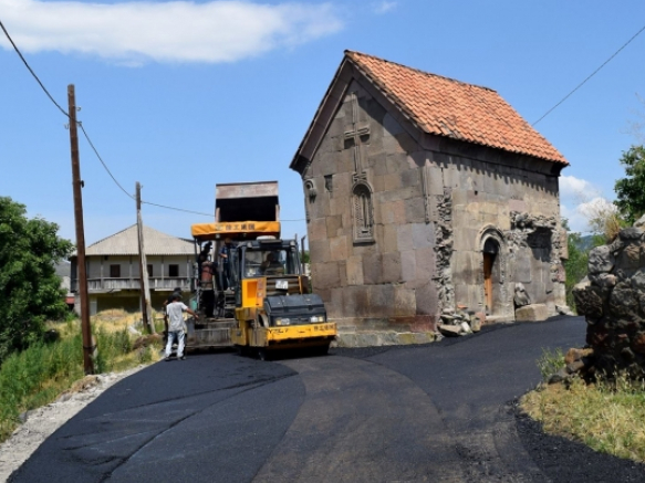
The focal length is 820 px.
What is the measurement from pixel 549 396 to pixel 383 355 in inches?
343

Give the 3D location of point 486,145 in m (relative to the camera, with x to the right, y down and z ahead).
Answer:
(4.43, -2.60, 22.08)

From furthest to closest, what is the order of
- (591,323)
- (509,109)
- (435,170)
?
1. (509,109)
2. (435,170)
3. (591,323)

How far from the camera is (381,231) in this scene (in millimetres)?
21608

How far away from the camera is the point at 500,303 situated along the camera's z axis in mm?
22424

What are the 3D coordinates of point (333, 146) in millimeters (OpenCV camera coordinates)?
(314, -2676, 23051)

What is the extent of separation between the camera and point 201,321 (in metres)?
22.0

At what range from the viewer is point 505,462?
751cm

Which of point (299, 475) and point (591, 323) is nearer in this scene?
point (299, 475)

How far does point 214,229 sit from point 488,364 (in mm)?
10843

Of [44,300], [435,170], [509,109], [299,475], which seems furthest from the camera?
[44,300]

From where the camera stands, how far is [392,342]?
68.2 ft

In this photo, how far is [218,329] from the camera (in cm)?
2119

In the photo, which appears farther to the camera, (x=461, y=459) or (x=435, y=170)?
(x=435, y=170)

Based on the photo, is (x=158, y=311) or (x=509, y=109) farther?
(x=158, y=311)

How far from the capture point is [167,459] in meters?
8.93

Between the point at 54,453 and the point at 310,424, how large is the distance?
3064 mm

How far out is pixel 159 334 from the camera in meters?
29.7

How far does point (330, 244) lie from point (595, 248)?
44.6ft

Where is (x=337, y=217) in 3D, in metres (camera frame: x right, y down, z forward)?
(0.43, -0.68, 22.87)

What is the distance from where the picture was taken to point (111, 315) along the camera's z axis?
206ft

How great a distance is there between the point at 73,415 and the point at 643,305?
28.3 ft

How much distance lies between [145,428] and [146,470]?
2529mm
